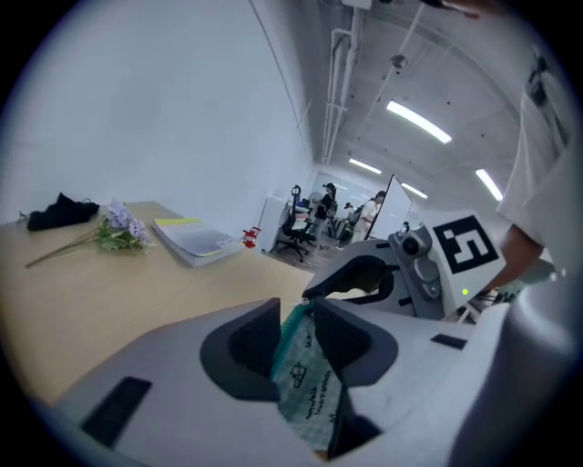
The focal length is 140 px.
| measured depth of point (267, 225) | 2.1 m |
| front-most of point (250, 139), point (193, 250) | point (193, 250) |
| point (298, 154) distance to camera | 2.7 m |
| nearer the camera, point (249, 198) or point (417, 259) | point (417, 259) |
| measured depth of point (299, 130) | 2.1 m |
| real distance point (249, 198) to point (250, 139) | 0.6 m |
